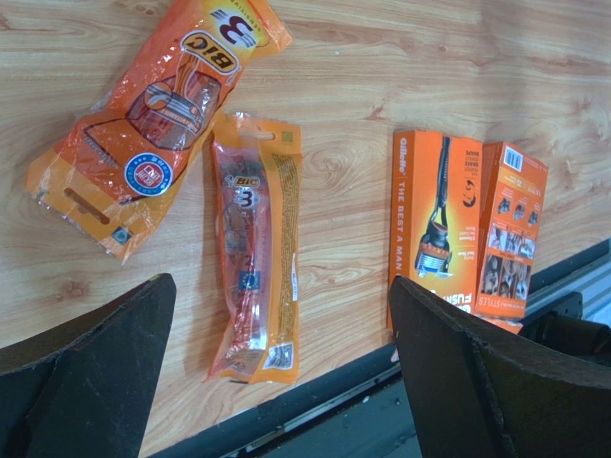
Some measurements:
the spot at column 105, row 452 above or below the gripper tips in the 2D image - below
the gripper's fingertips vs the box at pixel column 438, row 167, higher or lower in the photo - lower
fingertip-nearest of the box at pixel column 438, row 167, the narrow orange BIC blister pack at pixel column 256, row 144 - the narrow orange BIC blister pack
